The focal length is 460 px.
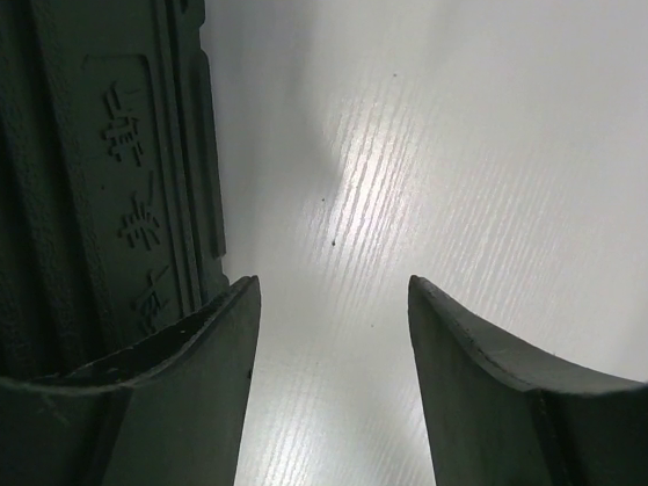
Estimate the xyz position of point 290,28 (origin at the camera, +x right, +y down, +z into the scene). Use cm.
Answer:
(-1.3, -8.5, 17.9)

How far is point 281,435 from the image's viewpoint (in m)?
0.260

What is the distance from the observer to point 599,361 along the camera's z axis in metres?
0.268

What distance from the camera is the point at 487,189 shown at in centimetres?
21.6

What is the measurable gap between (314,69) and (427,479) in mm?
256

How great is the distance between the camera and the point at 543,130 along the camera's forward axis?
20.8 cm

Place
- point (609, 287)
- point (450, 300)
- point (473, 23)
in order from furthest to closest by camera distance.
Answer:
point (609, 287) > point (473, 23) > point (450, 300)

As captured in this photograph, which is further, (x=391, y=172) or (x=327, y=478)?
(x=327, y=478)

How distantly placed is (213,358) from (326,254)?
0.408 ft

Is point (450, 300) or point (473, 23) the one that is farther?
point (473, 23)

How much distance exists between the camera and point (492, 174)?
213 mm

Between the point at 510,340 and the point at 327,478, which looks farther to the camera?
the point at 327,478

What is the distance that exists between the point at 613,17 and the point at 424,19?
0.086 meters

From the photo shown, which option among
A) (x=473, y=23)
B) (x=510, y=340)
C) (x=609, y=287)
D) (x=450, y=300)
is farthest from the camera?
(x=609, y=287)

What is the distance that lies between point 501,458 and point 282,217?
0.155 metres

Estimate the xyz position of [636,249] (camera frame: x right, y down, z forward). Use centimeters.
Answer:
(17.0, 0.4, 24.0)

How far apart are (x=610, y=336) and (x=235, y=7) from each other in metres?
0.266

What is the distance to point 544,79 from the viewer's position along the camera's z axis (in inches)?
7.81

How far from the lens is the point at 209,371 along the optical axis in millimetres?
95

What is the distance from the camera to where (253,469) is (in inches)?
10.52

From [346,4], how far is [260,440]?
0.227 meters

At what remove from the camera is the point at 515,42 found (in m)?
0.191

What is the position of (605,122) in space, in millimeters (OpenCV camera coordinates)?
(134, -57, 209)
